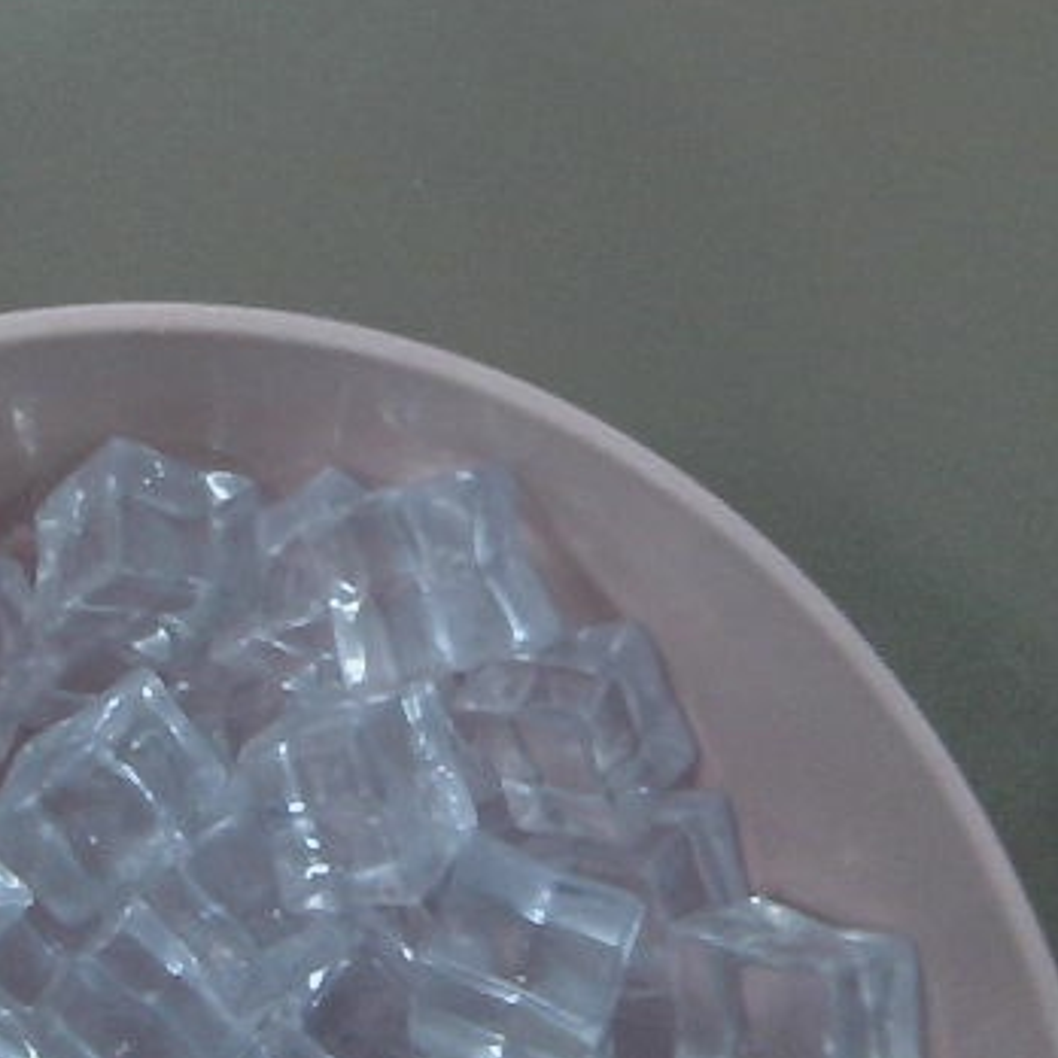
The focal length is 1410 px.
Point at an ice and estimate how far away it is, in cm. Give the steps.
Position in the image: (798, 1007)
Opposite edges: (676, 1012), (919, 1012)
Size in pixels = 919 - 676 = 243 px
Real size: about 2.9 cm
Distance from the camera = focal length * real size / size in pixels = 1410 * 2.9 / 243 = 16.8 cm
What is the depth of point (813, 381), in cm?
28.6
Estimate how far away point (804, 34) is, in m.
0.310
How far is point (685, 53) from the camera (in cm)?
30.2
